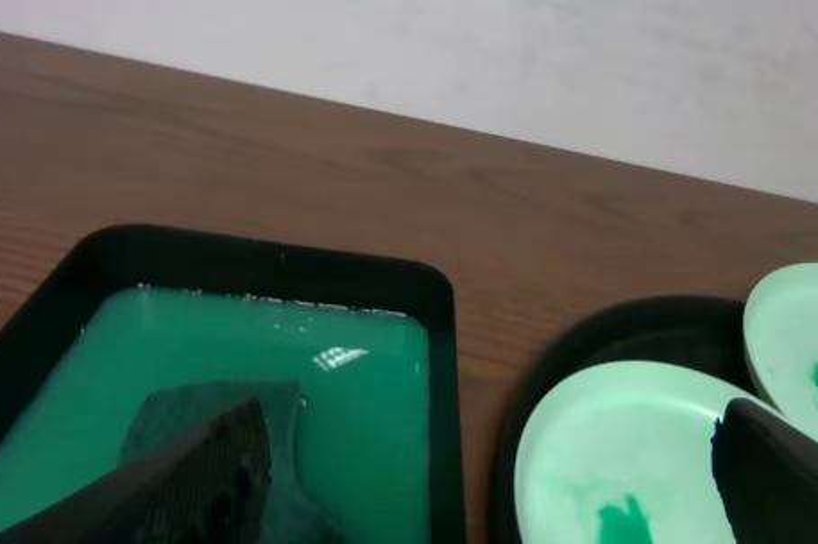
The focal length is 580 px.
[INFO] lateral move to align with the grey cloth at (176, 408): 12.7 centimeters to the left.
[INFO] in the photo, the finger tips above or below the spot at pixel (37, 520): Above.
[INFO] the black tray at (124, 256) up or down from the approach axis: Down.
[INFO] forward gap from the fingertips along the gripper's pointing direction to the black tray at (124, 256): 19.2 centimeters.
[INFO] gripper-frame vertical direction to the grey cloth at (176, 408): Down.
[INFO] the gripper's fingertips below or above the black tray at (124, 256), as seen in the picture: Below.
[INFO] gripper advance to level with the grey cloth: 10.5 centimeters.
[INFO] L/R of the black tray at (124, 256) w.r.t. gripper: Left.
